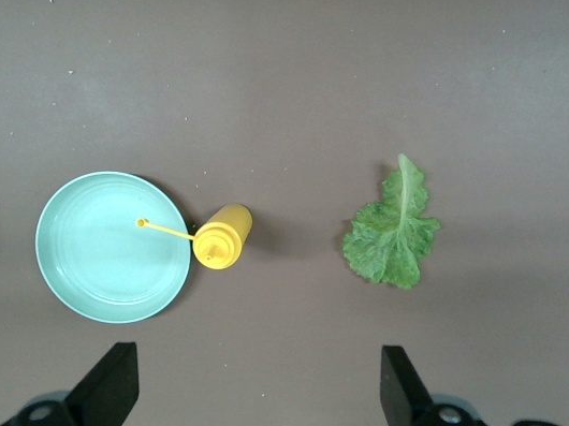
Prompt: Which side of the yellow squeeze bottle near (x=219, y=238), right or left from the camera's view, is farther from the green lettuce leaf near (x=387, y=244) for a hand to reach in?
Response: left

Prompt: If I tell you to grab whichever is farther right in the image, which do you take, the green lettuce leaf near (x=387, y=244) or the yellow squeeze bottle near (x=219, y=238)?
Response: the green lettuce leaf

